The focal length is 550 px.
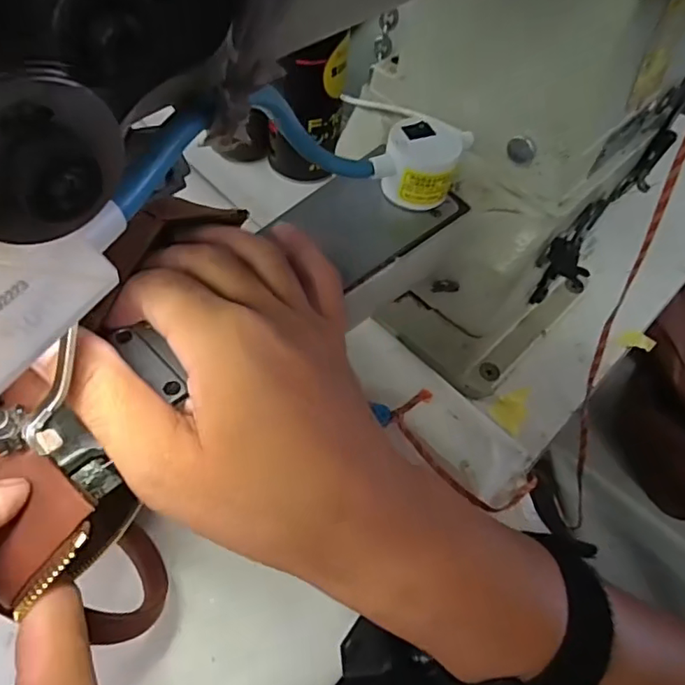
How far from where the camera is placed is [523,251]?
1.012ft

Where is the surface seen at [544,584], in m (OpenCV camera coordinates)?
(0.075, 0.090, 0.205)

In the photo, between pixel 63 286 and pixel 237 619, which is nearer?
pixel 63 286

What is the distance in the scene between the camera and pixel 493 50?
10.63 inches

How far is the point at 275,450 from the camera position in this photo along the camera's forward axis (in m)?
0.17

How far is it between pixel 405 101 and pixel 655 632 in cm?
29.2

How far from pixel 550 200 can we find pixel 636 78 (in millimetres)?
67

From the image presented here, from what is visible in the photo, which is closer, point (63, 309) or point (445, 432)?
point (63, 309)

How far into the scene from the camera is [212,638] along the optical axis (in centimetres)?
29.5

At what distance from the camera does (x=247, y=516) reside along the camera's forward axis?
0.17 metres

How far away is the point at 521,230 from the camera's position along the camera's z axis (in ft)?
0.99

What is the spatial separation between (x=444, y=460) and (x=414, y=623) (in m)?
0.17

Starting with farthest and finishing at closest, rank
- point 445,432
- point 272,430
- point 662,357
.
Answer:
point 662,357
point 445,432
point 272,430

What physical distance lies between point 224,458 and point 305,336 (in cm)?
5.7

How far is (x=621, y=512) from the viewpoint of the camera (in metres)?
0.61

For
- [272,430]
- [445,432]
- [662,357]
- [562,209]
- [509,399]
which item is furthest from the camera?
[662,357]

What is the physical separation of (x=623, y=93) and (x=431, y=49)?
98 mm

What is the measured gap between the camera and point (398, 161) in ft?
0.89

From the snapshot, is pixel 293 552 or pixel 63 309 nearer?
pixel 63 309

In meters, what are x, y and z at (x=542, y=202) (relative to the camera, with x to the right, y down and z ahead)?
(0.107, -0.075, 0.295)

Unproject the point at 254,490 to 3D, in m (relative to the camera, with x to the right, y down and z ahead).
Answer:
(-0.027, 0.045, 0.168)

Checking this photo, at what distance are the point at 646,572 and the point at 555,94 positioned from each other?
585 mm

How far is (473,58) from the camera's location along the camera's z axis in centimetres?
27.9
